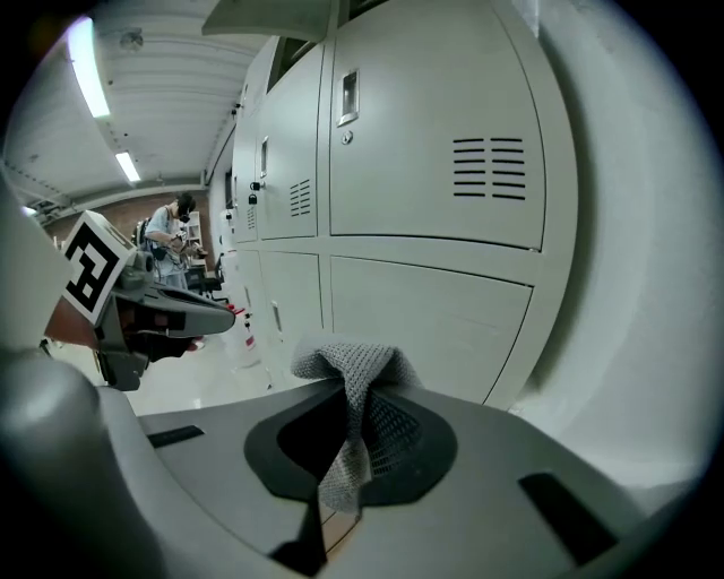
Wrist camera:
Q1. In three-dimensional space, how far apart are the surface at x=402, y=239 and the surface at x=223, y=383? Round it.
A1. 58 in

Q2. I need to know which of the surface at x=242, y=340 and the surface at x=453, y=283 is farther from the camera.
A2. The surface at x=242, y=340

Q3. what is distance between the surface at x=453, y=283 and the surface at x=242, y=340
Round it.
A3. 57 in

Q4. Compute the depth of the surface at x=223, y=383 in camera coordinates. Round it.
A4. 37 in

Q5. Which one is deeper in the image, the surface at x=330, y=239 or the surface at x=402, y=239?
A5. The surface at x=330, y=239

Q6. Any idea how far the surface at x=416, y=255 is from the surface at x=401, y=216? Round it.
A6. 2 in

